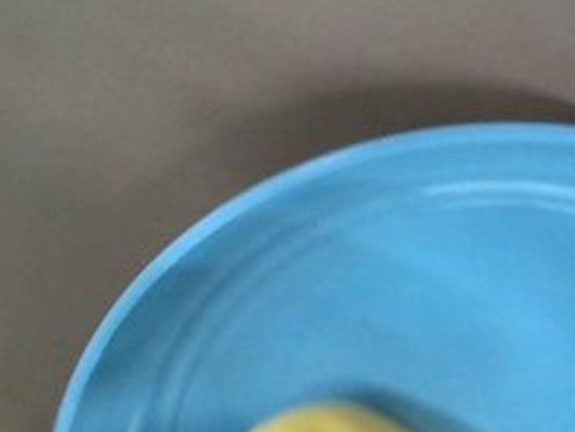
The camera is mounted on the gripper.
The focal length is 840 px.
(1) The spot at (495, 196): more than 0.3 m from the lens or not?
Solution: no
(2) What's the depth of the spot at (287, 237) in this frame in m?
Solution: Roughly 0.178 m from the viewpoint.
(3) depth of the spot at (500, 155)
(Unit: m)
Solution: The depth is 0.162 m.
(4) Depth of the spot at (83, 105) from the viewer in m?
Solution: That's 0.190 m.
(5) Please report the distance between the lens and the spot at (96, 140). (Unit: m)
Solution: It's 0.192 m away.
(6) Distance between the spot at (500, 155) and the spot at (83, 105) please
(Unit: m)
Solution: 0.091 m or so.
